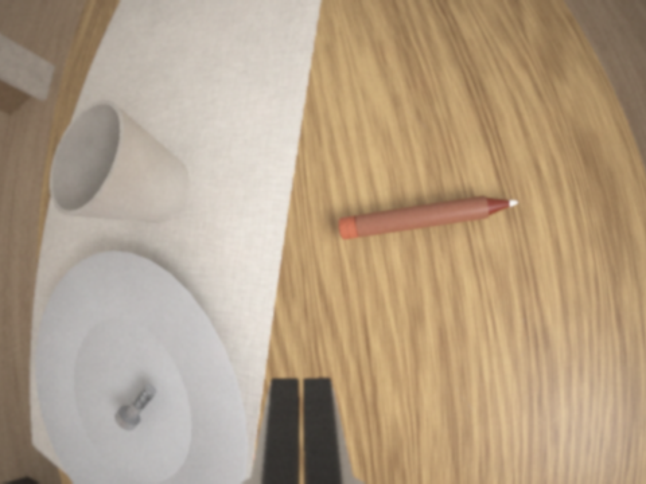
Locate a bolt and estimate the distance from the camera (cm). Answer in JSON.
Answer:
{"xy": [131, 413], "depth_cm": 22.0}

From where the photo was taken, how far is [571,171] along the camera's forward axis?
0.601 ft

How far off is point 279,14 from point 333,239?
198 mm

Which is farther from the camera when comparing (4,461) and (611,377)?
(4,461)

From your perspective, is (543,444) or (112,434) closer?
(543,444)

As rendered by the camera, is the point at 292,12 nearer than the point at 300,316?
No

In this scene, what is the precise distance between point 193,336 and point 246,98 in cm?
17.5

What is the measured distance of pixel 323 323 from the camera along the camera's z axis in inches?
8.36

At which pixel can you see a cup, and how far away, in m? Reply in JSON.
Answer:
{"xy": [132, 176], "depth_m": 0.190}

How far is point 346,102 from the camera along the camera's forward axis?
0.231 metres

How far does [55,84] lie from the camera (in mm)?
1485

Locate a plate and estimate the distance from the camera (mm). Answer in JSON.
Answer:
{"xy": [123, 350], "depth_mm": 246}

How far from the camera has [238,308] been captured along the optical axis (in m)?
0.228

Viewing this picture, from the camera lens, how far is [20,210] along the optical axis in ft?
4.548

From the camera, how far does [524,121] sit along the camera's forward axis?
19.6 cm

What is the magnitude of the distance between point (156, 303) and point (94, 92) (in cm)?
26.2

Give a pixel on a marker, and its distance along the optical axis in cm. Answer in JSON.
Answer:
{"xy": [421, 217], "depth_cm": 19.3}

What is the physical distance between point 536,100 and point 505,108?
2.4cm

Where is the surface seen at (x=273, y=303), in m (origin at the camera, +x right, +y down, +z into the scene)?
(-0.030, 0.038, 0.222)

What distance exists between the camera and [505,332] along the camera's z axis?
18.2cm

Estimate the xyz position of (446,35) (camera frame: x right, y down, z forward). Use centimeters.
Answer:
(8.9, -14.5, 21.8)
